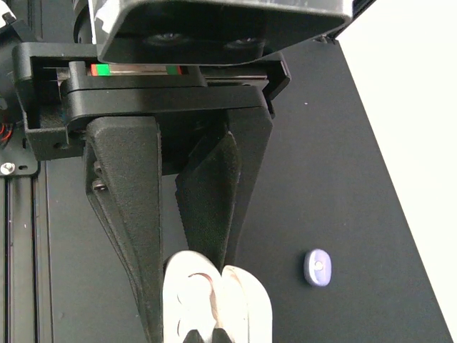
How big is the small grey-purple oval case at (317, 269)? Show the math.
Physical size ≈ 6.0 cm
Opposite edges: (317, 249), (317, 286)
Size in the image = 286 − 249 = 37 px
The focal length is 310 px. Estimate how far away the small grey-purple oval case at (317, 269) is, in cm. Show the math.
Depth = focal length × physical size / size in the image = 310 × 6.0 / 37 = 50.3 cm
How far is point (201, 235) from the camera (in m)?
0.145
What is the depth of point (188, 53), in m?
0.083
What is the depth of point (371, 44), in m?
0.760
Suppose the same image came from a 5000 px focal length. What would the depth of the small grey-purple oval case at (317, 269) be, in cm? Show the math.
Depth = focal length × physical size / size in the image = 5000 × 6.0 / 37 = 810.8 cm
